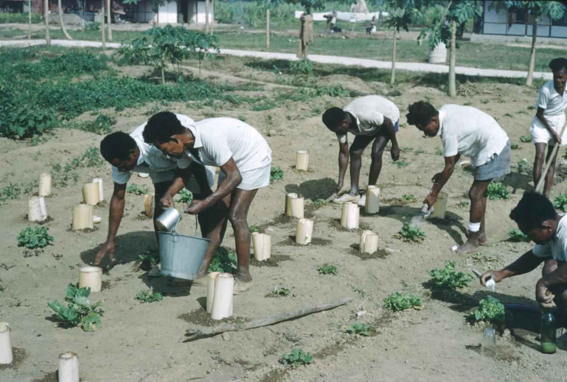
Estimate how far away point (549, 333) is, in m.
4.316
